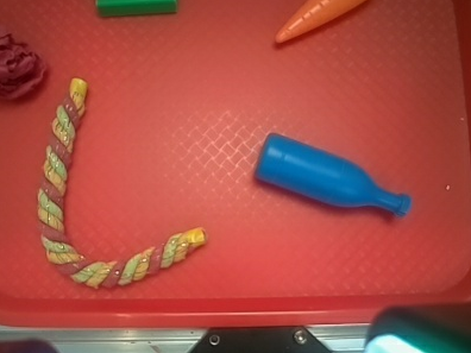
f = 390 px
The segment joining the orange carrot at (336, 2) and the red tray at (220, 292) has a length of 8.6in.
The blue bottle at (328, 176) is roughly 1.2in across.
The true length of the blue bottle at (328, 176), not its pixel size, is 4.2in.
